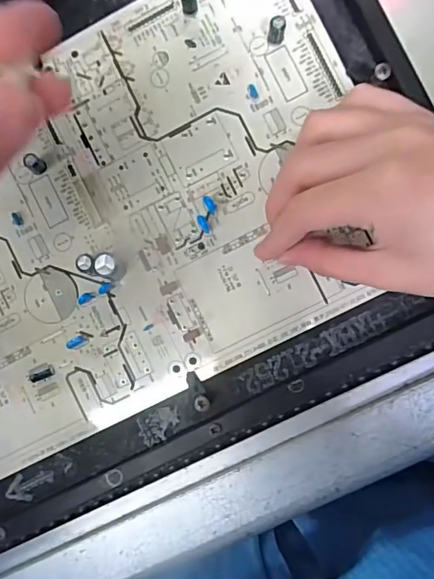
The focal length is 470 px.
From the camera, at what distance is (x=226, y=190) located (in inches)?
10.17

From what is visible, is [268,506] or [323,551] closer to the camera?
[268,506]

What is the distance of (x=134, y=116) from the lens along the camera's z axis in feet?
0.861

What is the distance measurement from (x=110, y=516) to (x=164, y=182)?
0.181 metres

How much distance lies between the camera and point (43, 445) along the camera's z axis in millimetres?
249

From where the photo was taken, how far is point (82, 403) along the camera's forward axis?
0.250 metres

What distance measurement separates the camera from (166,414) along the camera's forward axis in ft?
0.819

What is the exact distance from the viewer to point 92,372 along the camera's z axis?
0.825ft

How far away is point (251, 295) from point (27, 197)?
0.135m

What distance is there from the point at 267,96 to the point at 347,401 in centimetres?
16.4

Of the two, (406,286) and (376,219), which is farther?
(406,286)

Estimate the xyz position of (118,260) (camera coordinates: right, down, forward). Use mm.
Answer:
(-53, -15, 255)

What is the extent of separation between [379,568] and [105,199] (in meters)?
0.241

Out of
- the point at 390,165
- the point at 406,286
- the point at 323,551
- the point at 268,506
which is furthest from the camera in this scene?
the point at 323,551

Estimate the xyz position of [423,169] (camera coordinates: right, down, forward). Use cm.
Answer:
(7.3, -4.2, 17.9)

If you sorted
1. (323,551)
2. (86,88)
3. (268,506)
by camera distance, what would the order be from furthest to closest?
(323,551), (86,88), (268,506)

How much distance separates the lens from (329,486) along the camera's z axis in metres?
0.233

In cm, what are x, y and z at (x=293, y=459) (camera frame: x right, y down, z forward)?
(3.8, 8.6, 23.4)

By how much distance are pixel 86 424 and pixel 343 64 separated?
0.233 meters

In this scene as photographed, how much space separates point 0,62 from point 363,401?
20.9 centimetres

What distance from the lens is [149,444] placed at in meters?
0.248

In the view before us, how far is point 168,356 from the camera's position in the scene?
0.252 metres
